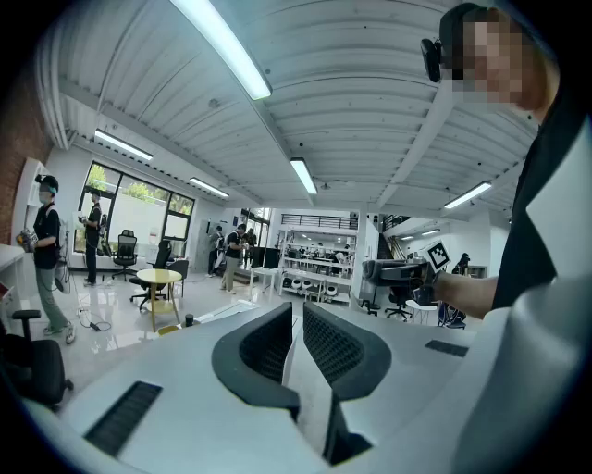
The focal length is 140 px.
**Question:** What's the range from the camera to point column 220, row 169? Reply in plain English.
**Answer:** The depth of point column 220, row 169 is 311.2 centimetres.

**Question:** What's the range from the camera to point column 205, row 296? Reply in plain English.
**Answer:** The depth of point column 205, row 296 is 277.2 centimetres.

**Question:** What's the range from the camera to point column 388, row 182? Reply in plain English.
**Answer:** The depth of point column 388, row 182 is 256.2 centimetres.

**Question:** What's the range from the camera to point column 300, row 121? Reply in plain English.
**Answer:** The depth of point column 300, row 121 is 160.9 centimetres.

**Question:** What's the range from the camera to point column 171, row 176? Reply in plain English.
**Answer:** The depth of point column 171, row 176 is 339.9 centimetres.

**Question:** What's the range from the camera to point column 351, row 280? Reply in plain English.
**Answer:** The depth of point column 351, row 280 is 390.2 centimetres.

